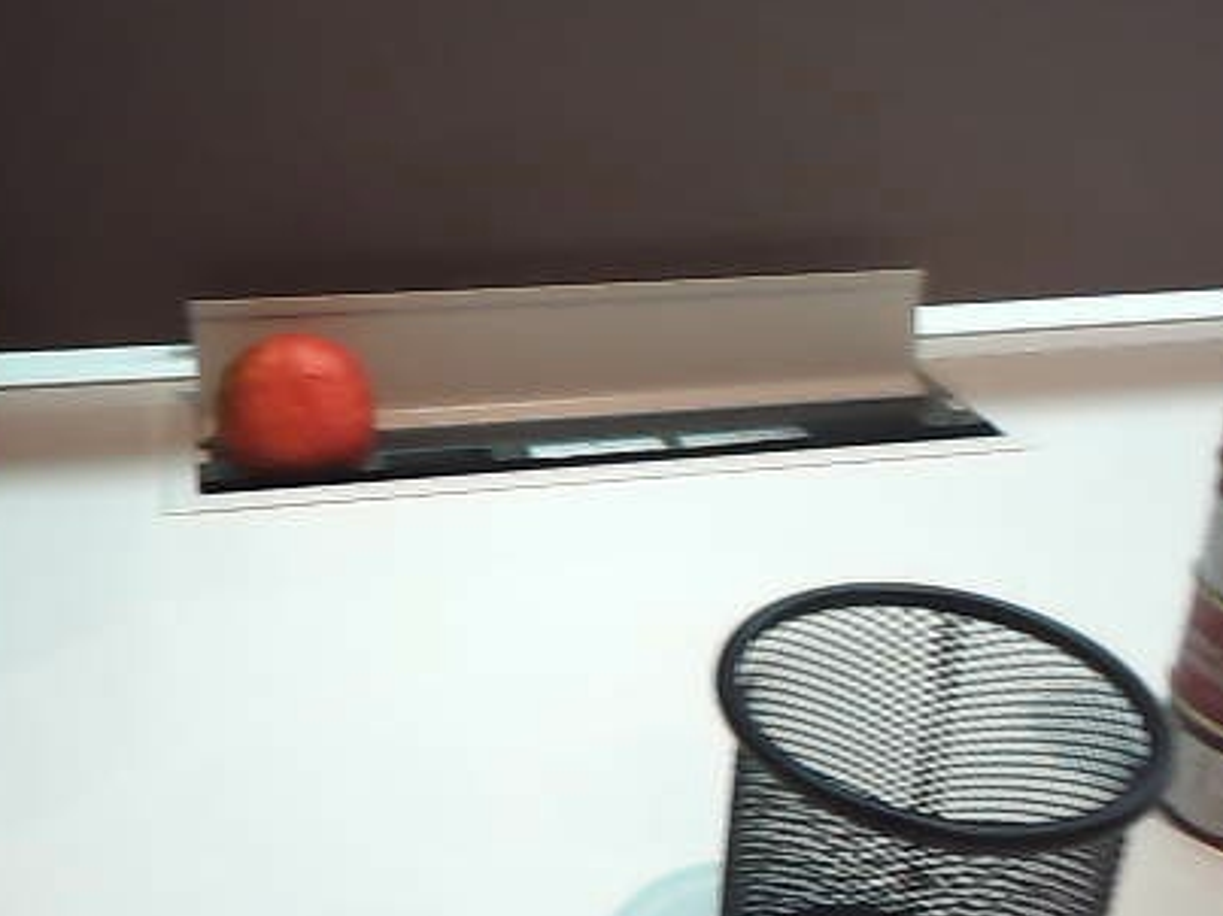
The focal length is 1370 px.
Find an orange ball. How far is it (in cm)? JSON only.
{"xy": [301, 398], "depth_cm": 58.8}
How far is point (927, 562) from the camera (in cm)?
53.8
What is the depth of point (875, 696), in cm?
32.1
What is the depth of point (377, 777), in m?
0.407
